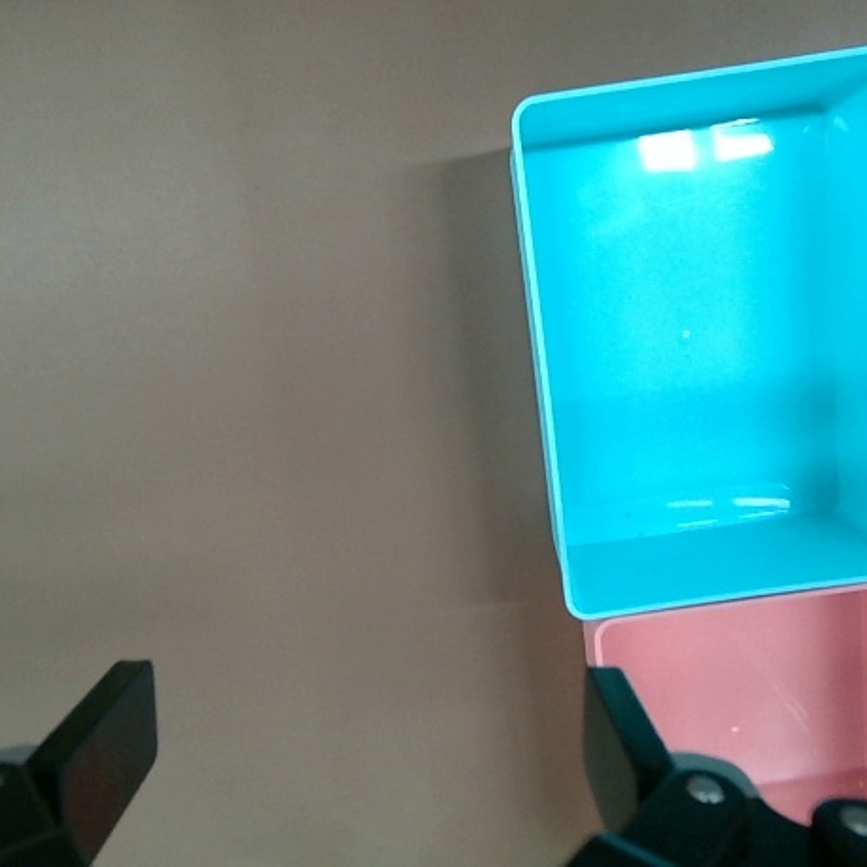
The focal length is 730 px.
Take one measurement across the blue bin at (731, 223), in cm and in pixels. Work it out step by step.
Real size ~ 31.7 cm
Opposite edges: (720, 70), (779, 592)
Size in pixels = sqrt((779 - 720)**2 + (592 - 70)**2) = 525 px
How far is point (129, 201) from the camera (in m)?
0.510
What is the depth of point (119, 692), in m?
0.134
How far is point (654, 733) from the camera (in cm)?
12.2
